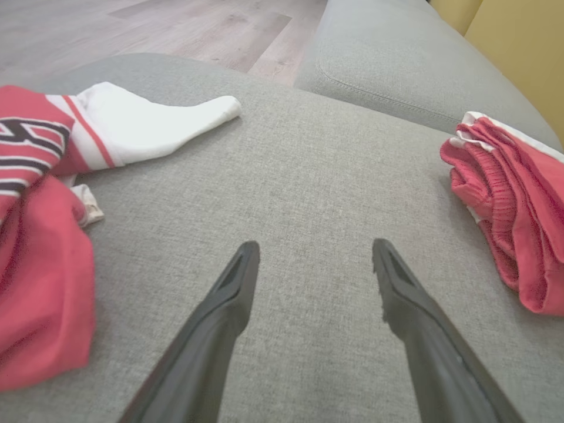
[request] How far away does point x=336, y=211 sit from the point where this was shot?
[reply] About 19.3 centimeters.
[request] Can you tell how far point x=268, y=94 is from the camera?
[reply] About 31.5 centimeters.
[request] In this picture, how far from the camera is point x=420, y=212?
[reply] About 20.5 centimeters.
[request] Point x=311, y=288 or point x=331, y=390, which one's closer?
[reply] Point x=331, y=390.
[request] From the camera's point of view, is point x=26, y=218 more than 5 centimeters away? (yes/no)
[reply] Yes.
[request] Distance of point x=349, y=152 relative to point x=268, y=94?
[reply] About 12.3 centimeters.
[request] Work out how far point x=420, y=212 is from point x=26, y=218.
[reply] About 22.1 centimeters.
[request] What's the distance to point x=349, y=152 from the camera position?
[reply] About 24.8 centimeters.
